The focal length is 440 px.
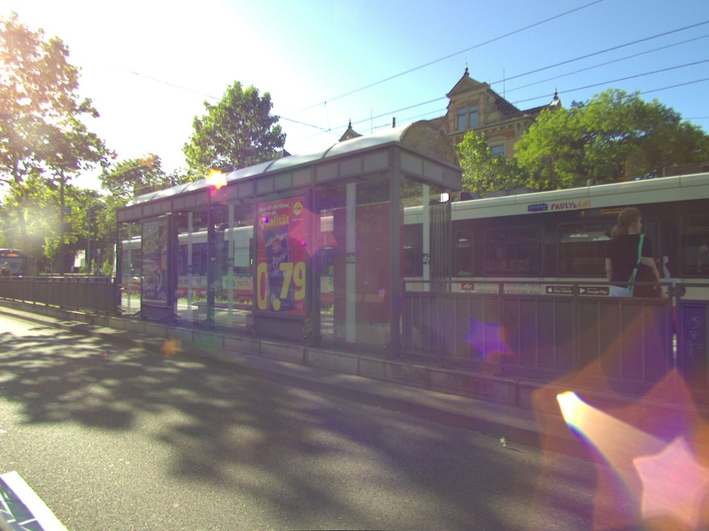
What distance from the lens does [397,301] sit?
5391mm

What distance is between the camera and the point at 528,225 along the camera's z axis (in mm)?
11051

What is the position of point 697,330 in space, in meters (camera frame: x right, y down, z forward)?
(2.65, 0.49, 3.50)

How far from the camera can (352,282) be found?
5886mm

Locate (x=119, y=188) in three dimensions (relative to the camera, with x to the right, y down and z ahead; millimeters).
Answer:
(-28064, -8976, 52154)

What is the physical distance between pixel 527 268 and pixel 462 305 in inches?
376

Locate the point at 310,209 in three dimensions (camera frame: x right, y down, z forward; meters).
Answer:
(-0.61, -0.77, 6.22)

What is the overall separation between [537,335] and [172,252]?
7.21 metres

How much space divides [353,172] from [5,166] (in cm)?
1769

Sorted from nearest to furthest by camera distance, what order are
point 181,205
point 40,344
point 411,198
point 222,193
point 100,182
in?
point 411,198 → point 222,193 → point 181,205 → point 40,344 → point 100,182

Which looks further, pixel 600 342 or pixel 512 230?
pixel 512 230

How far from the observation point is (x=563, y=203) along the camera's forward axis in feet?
34.7

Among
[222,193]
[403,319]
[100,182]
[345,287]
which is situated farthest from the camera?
[100,182]

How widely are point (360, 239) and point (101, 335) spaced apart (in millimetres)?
7066

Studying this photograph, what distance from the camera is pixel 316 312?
626 cm

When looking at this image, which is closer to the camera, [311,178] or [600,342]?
[600,342]

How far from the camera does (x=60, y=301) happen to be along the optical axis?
1332cm

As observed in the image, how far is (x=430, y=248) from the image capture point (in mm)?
6028

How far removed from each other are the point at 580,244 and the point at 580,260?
351 mm

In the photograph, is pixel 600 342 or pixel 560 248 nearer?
pixel 600 342

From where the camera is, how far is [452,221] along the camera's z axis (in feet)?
21.3

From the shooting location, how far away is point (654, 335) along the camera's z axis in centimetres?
368

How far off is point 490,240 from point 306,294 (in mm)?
9225
